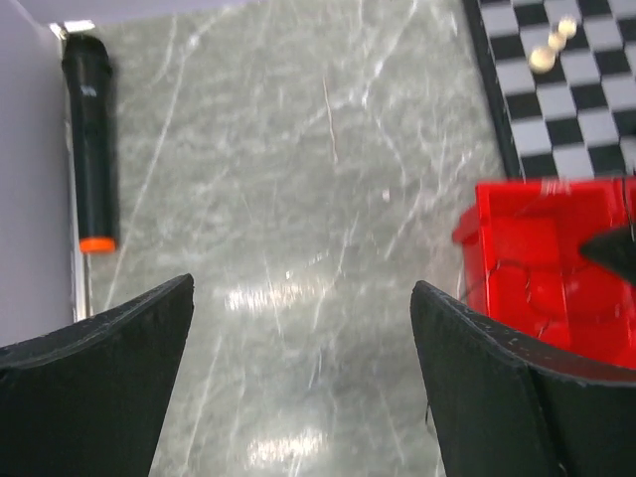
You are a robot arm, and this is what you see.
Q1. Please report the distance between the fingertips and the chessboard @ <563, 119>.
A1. 40cm

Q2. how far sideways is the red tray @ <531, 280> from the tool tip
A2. right 22cm

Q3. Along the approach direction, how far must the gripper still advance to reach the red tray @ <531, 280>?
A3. 14cm

